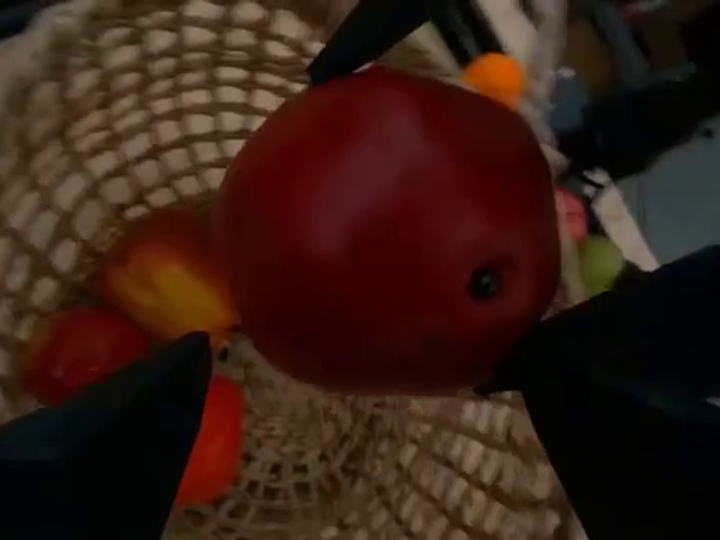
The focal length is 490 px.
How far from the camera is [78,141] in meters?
0.248

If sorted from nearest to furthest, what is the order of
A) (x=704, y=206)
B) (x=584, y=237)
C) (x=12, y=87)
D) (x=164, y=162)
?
(x=12, y=87) < (x=164, y=162) < (x=584, y=237) < (x=704, y=206)

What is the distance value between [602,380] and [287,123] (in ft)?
0.258

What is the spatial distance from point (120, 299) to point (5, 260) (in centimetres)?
5.8

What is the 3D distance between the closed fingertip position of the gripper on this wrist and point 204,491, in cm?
19.3

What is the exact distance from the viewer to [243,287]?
111 mm

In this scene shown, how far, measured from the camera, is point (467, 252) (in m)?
0.094

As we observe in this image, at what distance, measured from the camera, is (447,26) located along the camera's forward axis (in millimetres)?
576

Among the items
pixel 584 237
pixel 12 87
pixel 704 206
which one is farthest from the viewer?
pixel 704 206

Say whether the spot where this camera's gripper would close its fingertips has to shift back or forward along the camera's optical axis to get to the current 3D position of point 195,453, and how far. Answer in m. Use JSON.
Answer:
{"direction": "forward", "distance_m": 0.135}

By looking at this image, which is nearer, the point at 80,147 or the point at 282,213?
the point at 282,213

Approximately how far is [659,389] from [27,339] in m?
0.282

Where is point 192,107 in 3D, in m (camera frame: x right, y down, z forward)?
(-0.105, -0.102, 0.298)

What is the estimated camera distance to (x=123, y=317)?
26.6 cm

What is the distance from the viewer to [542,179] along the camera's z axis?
10.7cm

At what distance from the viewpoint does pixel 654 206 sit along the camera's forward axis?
2707 millimetres

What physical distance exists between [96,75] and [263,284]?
0.573ft

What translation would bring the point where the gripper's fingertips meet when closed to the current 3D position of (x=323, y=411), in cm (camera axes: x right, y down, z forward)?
(-3.1, 8.8, 25.7)

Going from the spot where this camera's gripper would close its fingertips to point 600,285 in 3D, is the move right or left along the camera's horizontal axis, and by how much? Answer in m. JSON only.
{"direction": "right", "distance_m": 0.279}

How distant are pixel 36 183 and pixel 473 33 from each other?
537 mm

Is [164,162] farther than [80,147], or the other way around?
[164,162]

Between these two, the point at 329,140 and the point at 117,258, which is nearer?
the point at 329,140

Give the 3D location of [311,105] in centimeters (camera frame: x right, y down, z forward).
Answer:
(-1.1, -3.5, 10.5)

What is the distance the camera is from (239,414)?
273 mm

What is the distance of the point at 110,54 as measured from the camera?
0.692 ft

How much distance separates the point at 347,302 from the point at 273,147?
0.037 meters

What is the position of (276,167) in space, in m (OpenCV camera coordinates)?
(-0.018, -0.022, 0.102)
